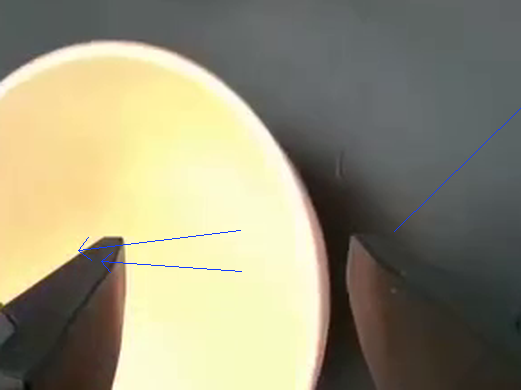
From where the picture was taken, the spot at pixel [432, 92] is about 21 centimetres away.
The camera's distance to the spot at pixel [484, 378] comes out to 7 centimetres.
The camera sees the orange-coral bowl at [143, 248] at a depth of 23 centimetres.
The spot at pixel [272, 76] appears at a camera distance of 24 centimetres.
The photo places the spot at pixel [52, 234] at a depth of 22 centimetres.
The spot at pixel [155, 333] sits 23 centimetres from the camera.
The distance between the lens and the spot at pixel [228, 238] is 22 centimetres.
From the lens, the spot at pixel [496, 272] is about 20 centimetres away.
